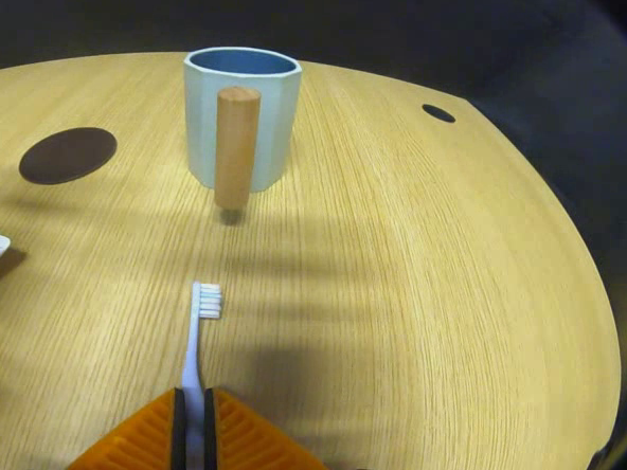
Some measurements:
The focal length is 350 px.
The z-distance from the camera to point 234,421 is 4 inches.
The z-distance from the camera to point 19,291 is 5 inches.
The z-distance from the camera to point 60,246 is 6 inches.
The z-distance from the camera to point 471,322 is 8 inches.
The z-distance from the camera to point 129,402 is 5 inches.
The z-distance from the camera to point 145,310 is 6 inches.
